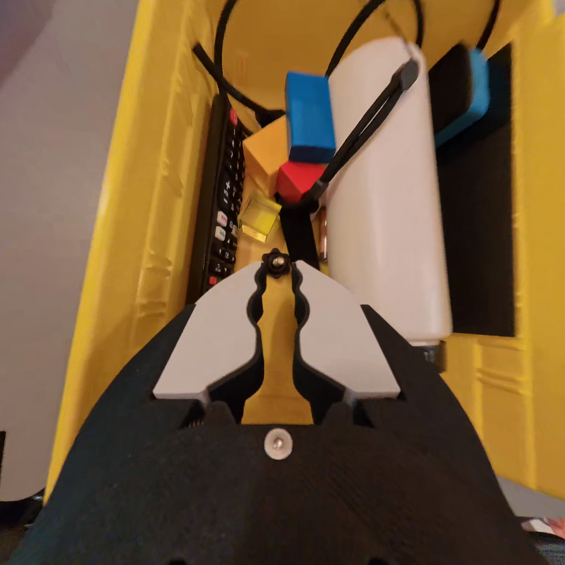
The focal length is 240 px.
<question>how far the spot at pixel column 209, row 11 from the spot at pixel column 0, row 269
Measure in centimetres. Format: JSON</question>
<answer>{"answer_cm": 22.1}</answer>
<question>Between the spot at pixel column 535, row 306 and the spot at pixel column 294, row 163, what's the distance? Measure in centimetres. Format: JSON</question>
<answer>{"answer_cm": 16.1}</answer>
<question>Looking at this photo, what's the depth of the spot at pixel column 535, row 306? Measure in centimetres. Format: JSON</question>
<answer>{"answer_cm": 12.6}</answer>
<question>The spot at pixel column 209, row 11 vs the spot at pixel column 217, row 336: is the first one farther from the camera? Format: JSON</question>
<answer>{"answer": true}</answer>
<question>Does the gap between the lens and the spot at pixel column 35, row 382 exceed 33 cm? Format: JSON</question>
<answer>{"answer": false}</answer>
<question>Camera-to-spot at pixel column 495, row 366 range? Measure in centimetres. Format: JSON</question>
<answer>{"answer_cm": 14.0}</answer>
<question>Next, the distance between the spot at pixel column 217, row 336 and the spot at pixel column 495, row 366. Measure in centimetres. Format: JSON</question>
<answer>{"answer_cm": 16.3}</answer>
